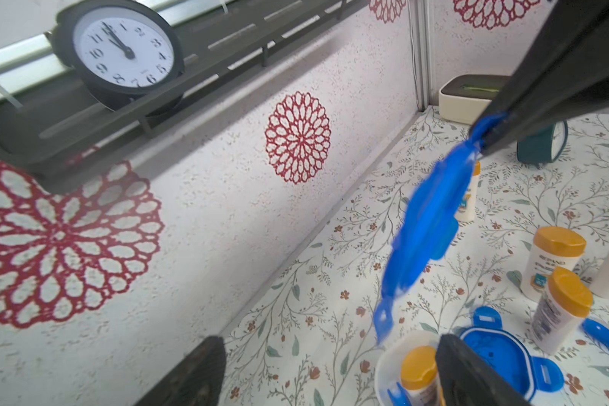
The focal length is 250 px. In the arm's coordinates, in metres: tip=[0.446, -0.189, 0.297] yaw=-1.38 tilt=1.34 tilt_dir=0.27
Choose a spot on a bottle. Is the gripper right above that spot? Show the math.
Bottle: at (557, 250)
Going straight down, the gripper lands: below the picture
Offset right in the picture ≈ 0.190 m
Offset up in the picture ≈ 0.142 m
Picture right, in the arm's axes = (cos(yaw), sin(yaw)) = (cos(-1.38), sin(-1.38)) = (0.190, -0.982)
Picture up, in the arm's axes = (-sin(yaw), cos(yaw)) = (0.982, 0.190)
Move = offset right * picture right + offset up * picture up = 0.190 * (0.190, -0.982) + 0.142 * (0.982, 0.190) = (0.176, -0.160) m
Target = tip + move = (0.446, -0.189) + (0.176, -0.160) = (0.622, -0.349) m
Distance to move = sqrt(0.176^2 + (-0.160)^2) = 0.238 m
Lined up (within 0.02 m)? 0.238 >= 0.02, so no
